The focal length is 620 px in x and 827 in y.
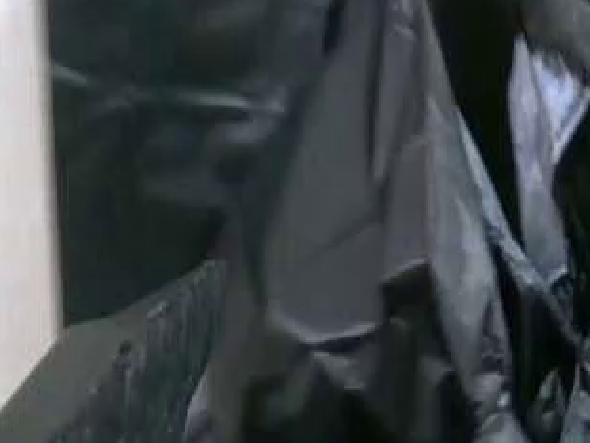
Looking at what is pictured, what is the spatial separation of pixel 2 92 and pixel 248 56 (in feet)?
0.332

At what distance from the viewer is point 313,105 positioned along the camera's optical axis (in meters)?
0.268

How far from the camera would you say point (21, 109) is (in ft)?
0.941

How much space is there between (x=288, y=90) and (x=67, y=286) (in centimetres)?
10.8

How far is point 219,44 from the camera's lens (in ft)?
0.874

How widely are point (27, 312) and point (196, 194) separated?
0.095m

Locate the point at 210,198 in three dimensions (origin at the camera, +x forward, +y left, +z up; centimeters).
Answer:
(26.8, 3.3, 0.6)

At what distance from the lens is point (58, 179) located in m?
0.264

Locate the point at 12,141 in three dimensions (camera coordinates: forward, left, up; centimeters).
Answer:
(28.8, 11.5, 2.4)

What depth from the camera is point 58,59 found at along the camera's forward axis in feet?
0.847

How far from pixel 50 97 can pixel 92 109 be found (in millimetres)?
15

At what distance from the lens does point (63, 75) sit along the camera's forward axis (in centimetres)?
25.9

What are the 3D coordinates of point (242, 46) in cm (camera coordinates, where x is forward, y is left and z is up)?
(26.8, 2.0, 5.4)

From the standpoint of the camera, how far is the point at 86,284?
0.880 ft

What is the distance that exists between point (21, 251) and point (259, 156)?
112 millimetres

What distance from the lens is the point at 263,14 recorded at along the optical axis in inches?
10.57

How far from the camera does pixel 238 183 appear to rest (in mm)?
270

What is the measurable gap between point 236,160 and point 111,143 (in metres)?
0.048
